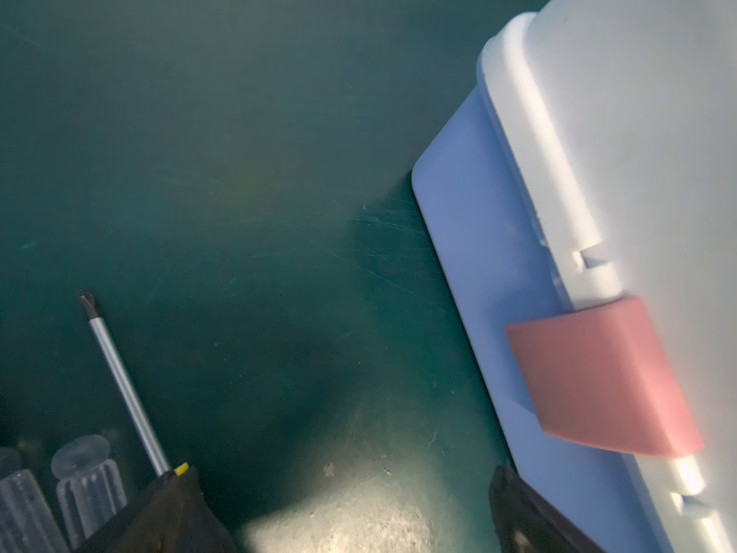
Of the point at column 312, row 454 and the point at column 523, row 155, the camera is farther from the point at column 312, row 454.
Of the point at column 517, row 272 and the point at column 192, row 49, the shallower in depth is the point at column 517, row 272.
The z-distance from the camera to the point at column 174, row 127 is 0.139 m.
